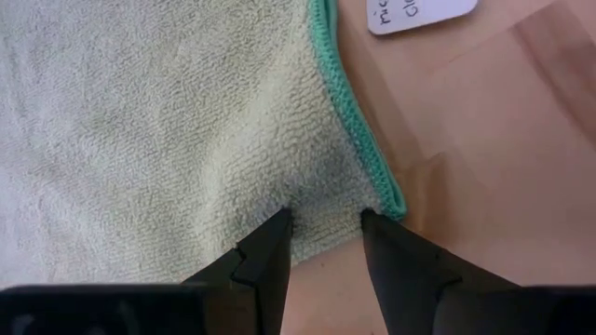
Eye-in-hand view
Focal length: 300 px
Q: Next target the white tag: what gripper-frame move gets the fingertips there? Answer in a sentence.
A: I'd say 3.4cm to the right, 7.2cm up and 2.8cm forward.
